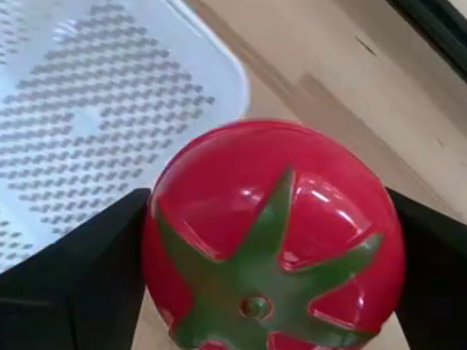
The distance from the fingertips to the tomato is 3 cm.
